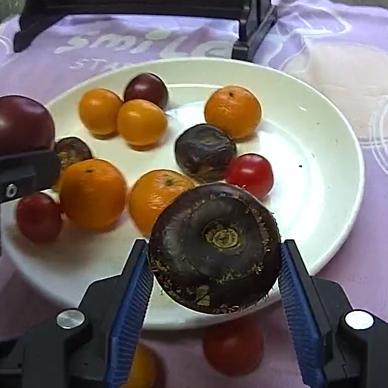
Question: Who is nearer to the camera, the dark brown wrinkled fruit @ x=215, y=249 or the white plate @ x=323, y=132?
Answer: The dark brown wrinkled fruit

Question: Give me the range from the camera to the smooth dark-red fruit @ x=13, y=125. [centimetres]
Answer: 14.5 centimetres

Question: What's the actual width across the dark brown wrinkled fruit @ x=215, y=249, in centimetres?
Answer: 4.1 centimetres

